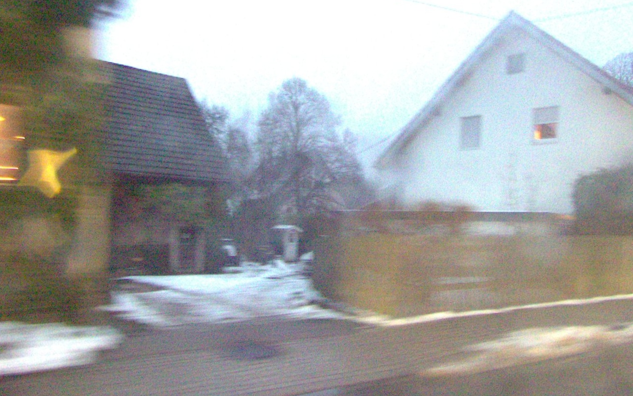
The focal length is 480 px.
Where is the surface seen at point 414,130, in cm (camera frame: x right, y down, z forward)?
(427, -282, 2159)

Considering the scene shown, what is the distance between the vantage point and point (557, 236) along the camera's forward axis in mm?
9254

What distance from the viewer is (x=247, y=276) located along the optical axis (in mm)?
17055

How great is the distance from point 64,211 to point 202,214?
1354 centimetres

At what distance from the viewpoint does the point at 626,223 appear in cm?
1225

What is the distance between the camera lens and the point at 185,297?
11.6 metres

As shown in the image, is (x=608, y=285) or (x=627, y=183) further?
(x=627, y=183)

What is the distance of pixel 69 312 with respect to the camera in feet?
20.7

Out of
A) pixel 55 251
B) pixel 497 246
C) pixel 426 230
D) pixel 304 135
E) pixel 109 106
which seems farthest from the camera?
pixel 304 135

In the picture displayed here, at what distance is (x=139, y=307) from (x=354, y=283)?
4600 mm

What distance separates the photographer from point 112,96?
269 inches

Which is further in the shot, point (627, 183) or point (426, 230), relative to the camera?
point (627, 183)

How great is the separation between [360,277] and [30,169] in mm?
4974

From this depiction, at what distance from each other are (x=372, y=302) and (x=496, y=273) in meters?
2.48

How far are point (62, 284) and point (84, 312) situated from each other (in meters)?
0.47

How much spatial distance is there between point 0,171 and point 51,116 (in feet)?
3.03

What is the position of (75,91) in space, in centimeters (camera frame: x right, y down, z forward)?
(-327, -138, 654)

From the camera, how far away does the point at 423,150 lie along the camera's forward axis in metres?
21.3

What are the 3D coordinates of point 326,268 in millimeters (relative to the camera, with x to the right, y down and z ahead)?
(194, 1297, 9196)

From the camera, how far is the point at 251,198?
27.2m

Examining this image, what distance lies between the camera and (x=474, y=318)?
7.25m

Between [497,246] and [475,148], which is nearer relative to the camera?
[497,246]

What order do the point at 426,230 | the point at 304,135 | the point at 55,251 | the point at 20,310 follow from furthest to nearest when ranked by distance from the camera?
the point at 304,135, the point at 426,230, the point at 55,251, the point at 20,310
